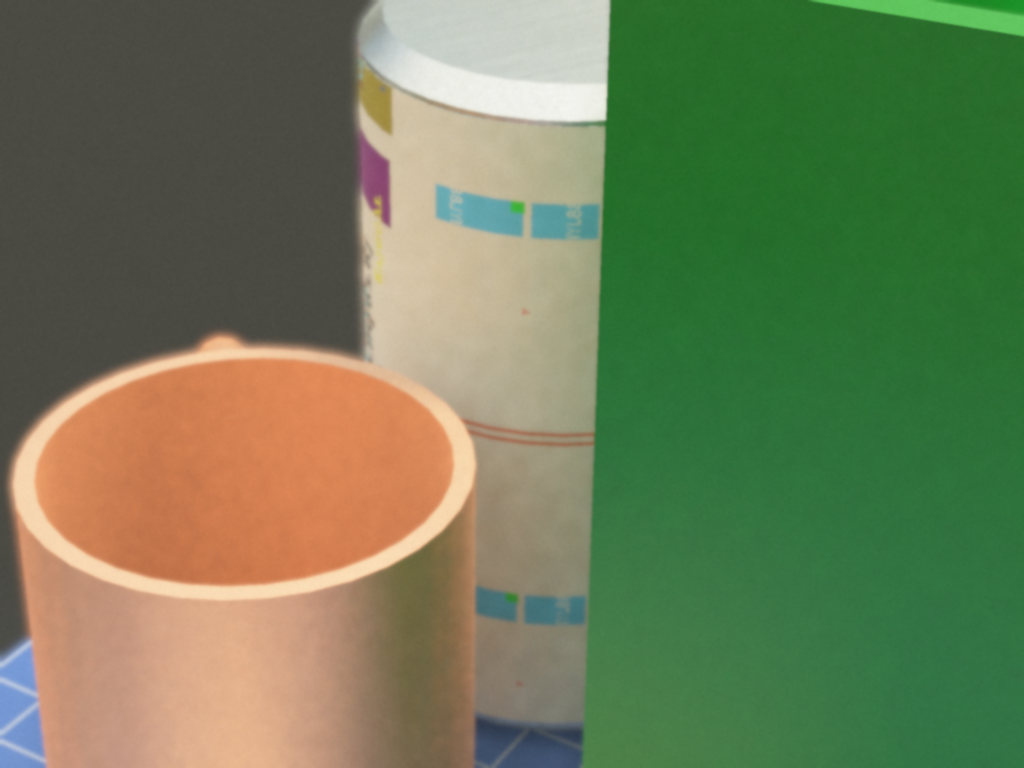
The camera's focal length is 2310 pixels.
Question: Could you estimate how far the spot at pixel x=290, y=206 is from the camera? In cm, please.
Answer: 259.5

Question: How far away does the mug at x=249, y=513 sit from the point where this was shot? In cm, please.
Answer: 37.4

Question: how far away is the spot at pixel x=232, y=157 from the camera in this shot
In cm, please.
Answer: 270.2

